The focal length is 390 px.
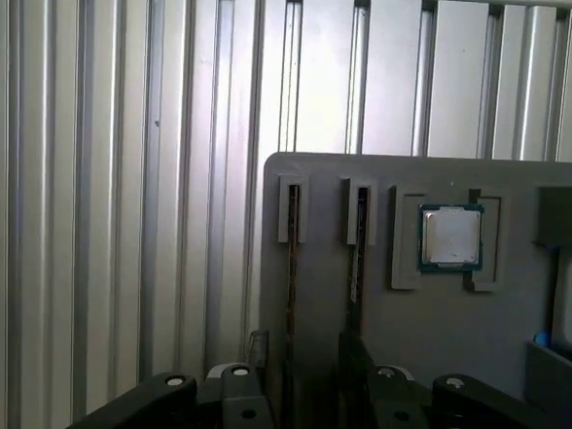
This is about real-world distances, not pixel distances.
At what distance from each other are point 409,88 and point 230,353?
0.622 ft

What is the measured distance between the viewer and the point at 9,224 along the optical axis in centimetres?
22.2

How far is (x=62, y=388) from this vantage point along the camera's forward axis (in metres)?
0.227

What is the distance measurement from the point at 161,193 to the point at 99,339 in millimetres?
97

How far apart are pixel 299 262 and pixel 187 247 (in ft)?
0.219

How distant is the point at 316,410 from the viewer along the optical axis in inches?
8.84

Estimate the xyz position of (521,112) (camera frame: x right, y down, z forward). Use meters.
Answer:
(0.140, -0.061, 0.231)

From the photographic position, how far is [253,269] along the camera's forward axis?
0.745 feet

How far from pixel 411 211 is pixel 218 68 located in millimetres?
137

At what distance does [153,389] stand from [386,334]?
0.526 feet

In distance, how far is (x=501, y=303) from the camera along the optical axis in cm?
22.7

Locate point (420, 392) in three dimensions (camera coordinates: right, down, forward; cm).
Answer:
(3.9, 5.2, 11.1)

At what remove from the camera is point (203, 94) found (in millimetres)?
223

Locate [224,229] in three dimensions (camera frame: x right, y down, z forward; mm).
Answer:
(-37, 9, 226)

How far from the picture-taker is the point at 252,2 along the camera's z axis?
22.2 centimetres

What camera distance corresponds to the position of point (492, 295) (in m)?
0.227

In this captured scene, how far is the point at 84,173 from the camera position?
224mm

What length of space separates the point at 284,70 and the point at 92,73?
0.366 feet
